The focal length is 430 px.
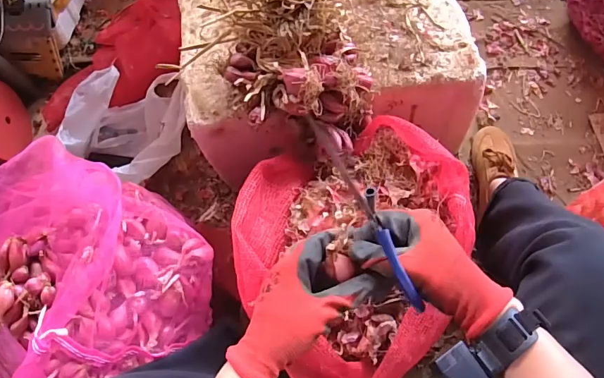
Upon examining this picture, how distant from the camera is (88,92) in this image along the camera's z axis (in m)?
0.857

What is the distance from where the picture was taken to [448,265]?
1.118 feet

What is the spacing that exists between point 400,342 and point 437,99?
0.358m

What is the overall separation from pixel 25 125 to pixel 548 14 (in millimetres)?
1515

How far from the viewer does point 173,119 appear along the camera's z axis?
87.7 cm

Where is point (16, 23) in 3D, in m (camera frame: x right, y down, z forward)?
(-0.757, -0.488, 0.933)

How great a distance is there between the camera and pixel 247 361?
32.9 centimetres

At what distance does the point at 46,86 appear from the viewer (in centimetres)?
108.4

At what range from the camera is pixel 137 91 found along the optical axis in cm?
94.6

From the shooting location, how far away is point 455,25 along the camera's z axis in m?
0.616

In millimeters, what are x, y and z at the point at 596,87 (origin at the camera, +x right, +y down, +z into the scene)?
(788, -303, 944)

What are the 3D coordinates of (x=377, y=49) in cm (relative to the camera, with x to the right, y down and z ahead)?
(11.1, -20.6, 60.4)

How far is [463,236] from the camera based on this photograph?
478 millimetres

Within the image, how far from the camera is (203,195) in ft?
2.945

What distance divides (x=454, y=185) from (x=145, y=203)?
16.55 inches
